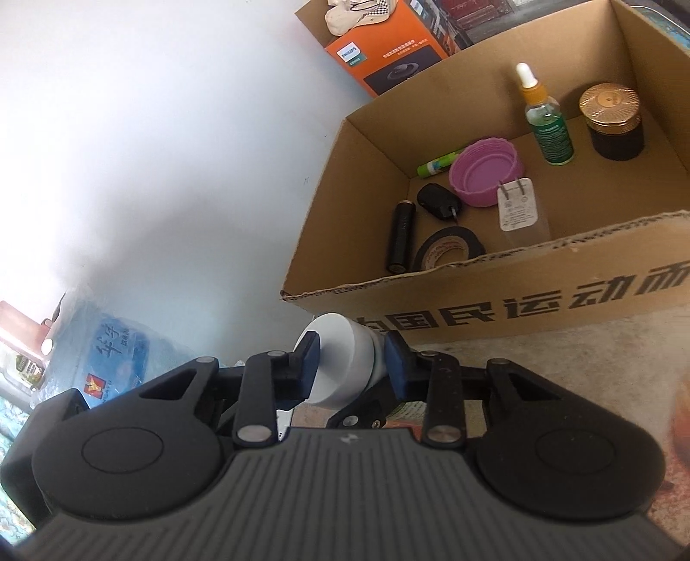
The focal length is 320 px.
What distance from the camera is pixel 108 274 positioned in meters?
0.619

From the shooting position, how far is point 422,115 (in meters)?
0.297

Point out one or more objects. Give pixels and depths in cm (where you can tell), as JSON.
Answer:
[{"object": "water jug", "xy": [108, 345]}, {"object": "cap", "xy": [341, 367], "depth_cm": 13.4}, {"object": "dropper bottle", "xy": [548, 125], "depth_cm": 20.3}, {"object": "gold-lidded jar", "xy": [613, 121]}, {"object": "purple lid", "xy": [483, 168], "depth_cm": 28.3}, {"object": "white charger", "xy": [518, 207], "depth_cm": 19.6}]

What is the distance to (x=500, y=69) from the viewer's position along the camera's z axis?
0.747 feet

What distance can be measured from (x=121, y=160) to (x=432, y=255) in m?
0.814

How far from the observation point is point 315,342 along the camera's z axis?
0.133 metres

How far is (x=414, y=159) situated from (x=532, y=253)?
0.865 ft

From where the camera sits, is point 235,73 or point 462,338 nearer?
point 462,338

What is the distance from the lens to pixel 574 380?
158 millimetres

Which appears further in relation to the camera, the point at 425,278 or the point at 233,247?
the point at 233,247

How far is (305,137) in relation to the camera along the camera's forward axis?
3.685ft

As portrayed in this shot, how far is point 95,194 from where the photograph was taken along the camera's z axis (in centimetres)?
60.5

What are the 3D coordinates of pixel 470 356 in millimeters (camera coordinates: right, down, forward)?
(90, 68, 222)

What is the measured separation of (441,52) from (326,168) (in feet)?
3.515

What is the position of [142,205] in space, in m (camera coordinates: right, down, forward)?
(-0.533, -0.154, 0.700)

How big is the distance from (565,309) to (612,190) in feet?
0.408

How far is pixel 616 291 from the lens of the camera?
122 millimetres

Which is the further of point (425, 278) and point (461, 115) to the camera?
point (461, 115)
